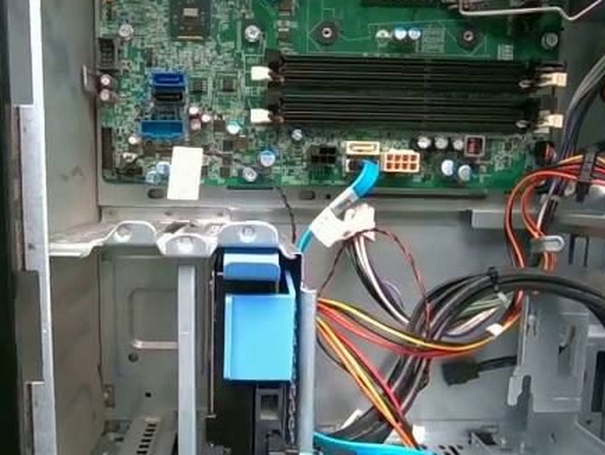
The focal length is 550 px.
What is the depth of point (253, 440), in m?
0.174
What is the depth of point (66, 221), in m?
0.246
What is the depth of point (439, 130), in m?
0.289
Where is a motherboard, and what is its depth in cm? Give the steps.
Location: (305, 50)
Opposite edges: (96, 54), (556, 54)
Span in pixels = 556 - 96 = 460 px
Real span ~ 24.1 cm
Distance = focal length * real span / span in pixels = 550 * 24.1 / 460 = 28.8 cm
